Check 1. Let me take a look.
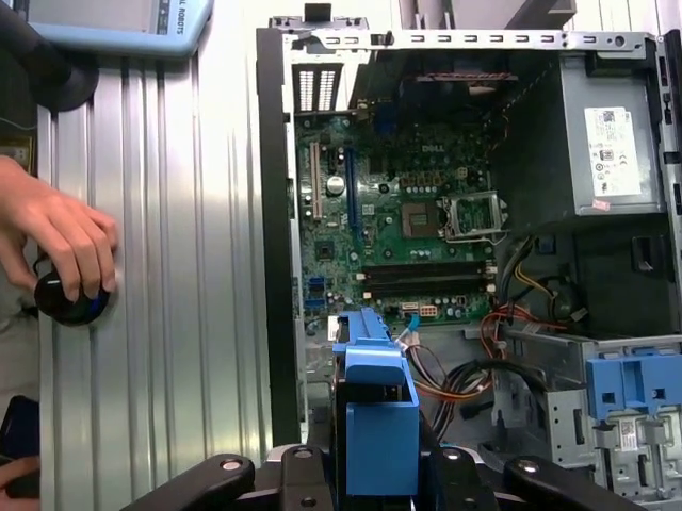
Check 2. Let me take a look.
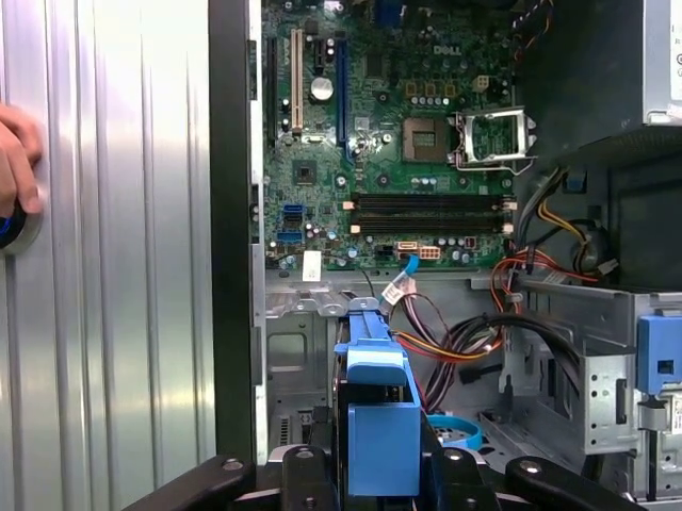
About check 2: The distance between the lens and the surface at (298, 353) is 0.40 m.
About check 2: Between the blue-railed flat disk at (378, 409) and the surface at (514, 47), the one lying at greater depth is the surface at (514, 47).
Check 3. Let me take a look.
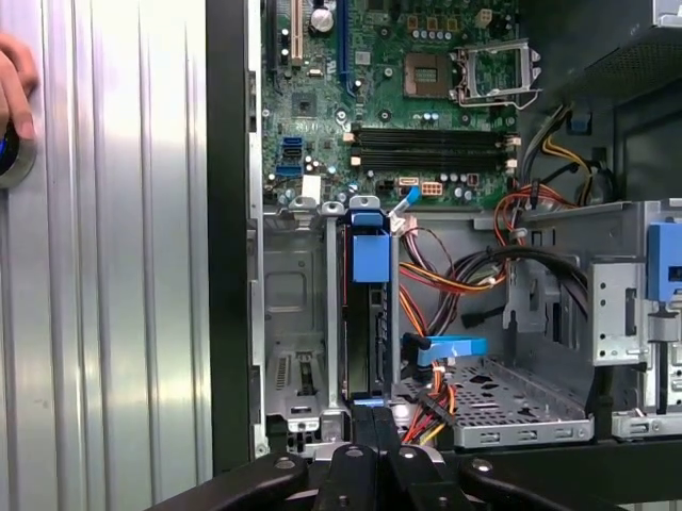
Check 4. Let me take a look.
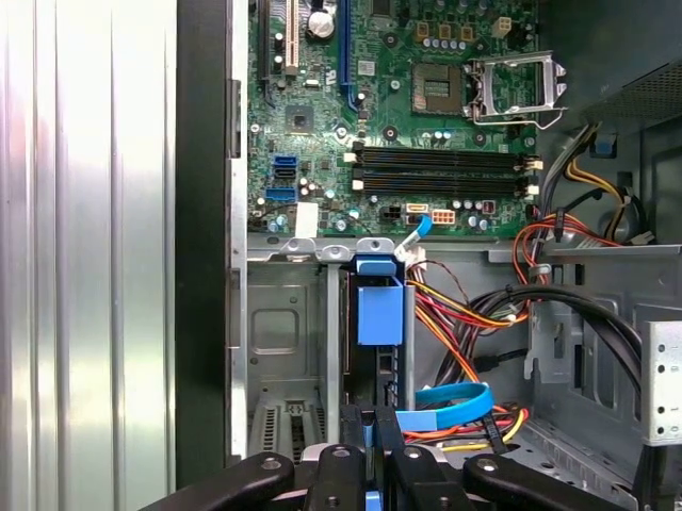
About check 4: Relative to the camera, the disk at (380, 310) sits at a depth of 0.19 m.
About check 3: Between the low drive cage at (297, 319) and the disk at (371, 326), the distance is 0.16 m.
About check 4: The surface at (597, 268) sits 0.29 m from the camera.
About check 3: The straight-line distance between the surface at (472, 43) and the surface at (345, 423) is 0.35 m.
